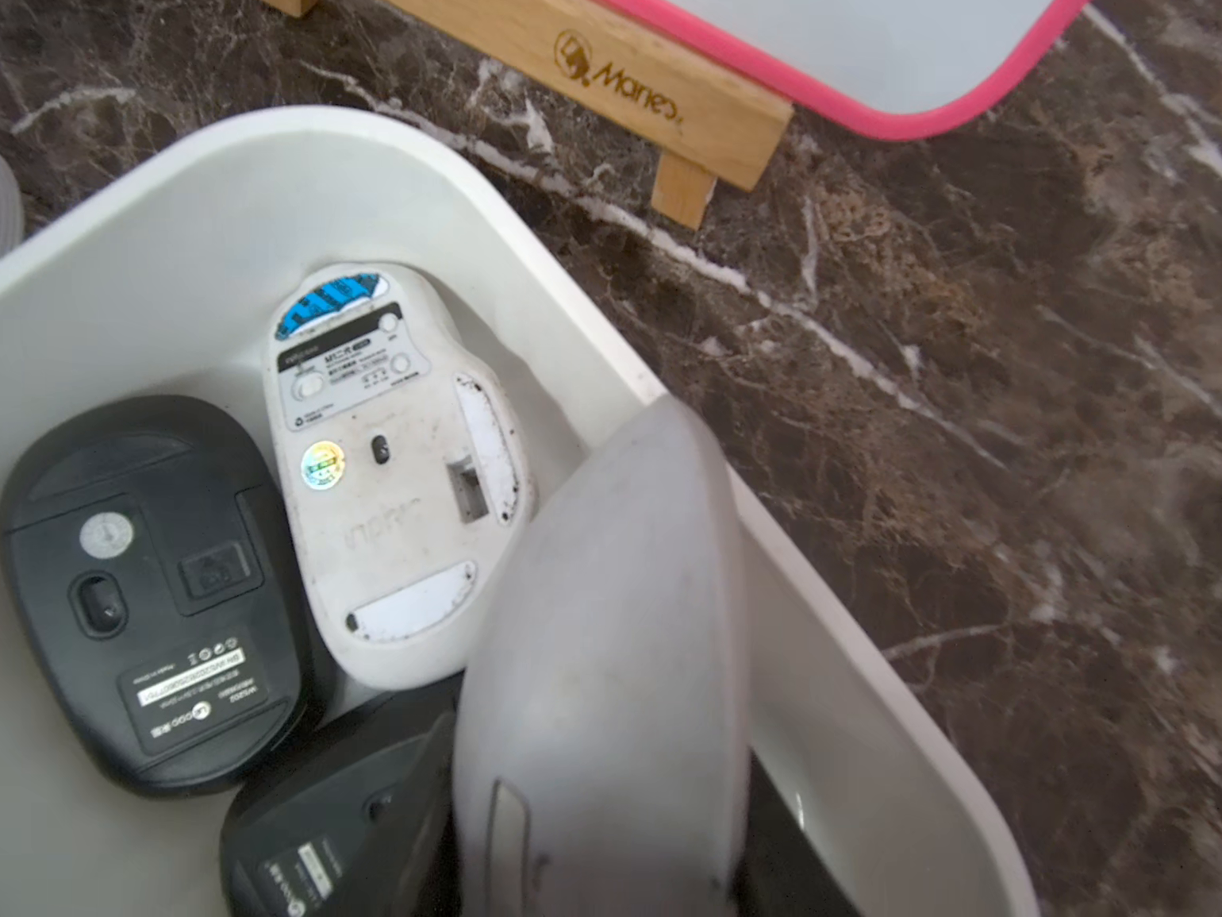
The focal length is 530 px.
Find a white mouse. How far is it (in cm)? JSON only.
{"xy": [397, 435], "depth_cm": 13.7}
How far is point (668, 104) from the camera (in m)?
0.137
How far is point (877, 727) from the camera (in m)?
0.114
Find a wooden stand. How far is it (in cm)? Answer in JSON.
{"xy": [646, 81], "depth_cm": 13.5}
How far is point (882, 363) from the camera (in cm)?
18.7
